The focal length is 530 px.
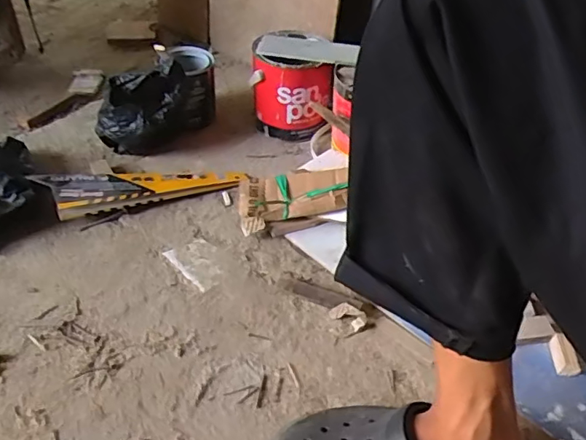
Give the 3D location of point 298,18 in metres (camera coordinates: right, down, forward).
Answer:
(0.010, -0.396, 1.048)

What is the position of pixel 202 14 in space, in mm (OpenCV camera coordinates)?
(-222, -502, 1298)

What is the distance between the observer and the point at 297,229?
820 mm

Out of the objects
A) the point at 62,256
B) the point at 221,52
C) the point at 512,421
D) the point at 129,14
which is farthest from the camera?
the point at 129,14

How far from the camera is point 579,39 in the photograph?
1.034ft

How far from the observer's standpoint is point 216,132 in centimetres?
101.3

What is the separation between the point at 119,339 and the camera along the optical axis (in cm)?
67.7

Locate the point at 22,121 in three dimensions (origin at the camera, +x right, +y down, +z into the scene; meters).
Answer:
(-0.533, -0.194, 1.047)

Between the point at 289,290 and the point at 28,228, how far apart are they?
390 millimetres

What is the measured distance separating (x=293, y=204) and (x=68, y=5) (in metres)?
1.09

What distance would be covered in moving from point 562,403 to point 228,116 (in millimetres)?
738

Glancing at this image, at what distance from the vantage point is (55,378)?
0.64 meters

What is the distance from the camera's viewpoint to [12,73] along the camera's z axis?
1.22 m

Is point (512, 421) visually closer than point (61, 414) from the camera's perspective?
Yes

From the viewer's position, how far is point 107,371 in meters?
0.65

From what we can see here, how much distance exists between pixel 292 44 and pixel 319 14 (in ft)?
0.45

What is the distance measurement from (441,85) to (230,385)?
452 millimetres

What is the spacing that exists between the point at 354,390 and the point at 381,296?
0.23m

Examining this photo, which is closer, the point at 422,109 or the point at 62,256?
the point at 422,109

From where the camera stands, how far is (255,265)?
0.78m

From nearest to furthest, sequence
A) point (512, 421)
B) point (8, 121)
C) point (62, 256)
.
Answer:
point (512, 421)
point (62, 256)
point (8, 121)

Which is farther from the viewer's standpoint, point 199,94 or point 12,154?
point 199,94

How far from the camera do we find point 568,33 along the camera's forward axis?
315mm
